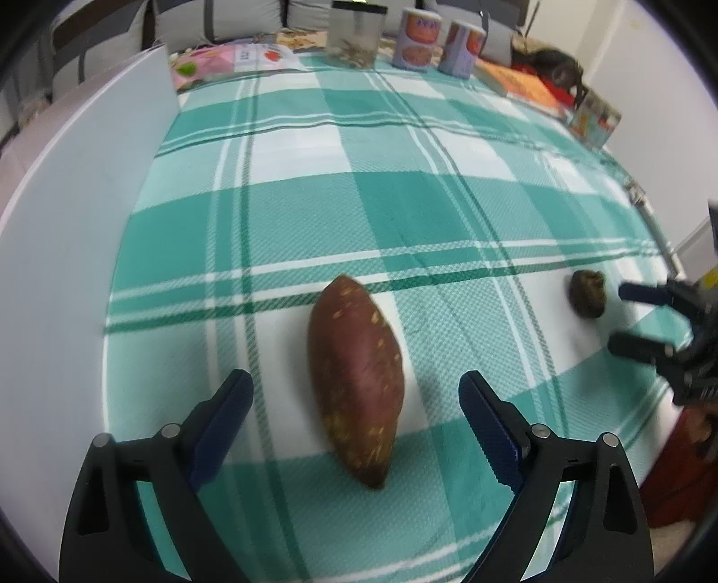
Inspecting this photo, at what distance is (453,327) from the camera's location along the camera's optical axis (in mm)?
149

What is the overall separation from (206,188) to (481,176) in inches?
9.14

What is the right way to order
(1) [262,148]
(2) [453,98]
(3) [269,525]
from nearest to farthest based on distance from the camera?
1. (3) [269,525]
2. (1) [262,148]
3. (2) [453,98]

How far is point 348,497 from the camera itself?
0.105m

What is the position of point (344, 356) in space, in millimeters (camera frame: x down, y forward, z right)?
(22, 100, -4)

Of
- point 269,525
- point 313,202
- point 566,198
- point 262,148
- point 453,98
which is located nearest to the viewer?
point 269,525

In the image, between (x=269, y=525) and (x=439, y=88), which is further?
(x=439, y=88)

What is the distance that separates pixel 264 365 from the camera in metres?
0.129

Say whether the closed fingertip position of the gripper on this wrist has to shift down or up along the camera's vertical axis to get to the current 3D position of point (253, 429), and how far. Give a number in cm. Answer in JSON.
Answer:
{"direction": "down", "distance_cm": 2.9}

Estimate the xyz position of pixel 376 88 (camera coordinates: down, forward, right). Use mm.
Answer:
(-267, 281, 27)

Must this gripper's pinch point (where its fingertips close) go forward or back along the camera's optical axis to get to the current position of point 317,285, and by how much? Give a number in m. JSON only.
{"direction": "forward", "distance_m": 0.020}

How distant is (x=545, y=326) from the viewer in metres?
0.157

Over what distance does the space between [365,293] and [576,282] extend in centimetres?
17.6

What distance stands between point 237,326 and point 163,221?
106 mm

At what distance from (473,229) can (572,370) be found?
4.94 inches

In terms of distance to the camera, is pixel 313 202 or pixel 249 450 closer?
pixel 249 450

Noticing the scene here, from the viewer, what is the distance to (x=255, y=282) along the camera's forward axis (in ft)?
0.484

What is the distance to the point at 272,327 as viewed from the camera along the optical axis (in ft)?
0.453

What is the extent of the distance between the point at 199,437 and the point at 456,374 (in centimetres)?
12.3

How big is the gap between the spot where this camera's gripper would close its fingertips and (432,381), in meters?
0.041

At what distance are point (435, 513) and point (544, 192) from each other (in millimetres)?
299

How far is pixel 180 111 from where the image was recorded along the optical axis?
230 mm

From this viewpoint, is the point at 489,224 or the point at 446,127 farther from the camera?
the point at 446,127

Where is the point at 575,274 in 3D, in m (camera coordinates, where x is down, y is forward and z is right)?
(-0.018, 0.171, 0.177)

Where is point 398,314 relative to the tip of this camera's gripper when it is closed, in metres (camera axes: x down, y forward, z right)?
(-0.025, 0.018, 0.023)

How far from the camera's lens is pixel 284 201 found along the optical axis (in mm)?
175

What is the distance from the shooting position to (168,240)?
15.3 centimetres
